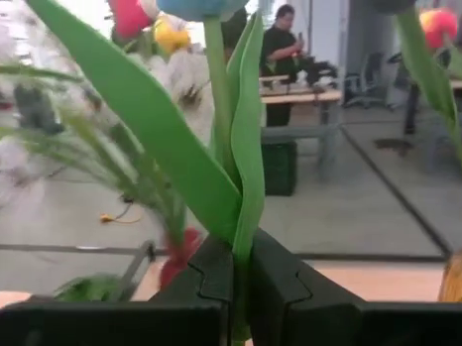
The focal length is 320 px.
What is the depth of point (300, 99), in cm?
270.0
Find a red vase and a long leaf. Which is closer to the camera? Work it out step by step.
Red vase: at (179, 253), depth ≈ 27.1 cm
Long leaf: at (136, 97), depth ≈ 8.9 cm
Compare the depths: 8.9 < 27.1
Closer to the camera: long leaf
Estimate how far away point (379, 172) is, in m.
3.143
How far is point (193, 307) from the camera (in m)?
0.035
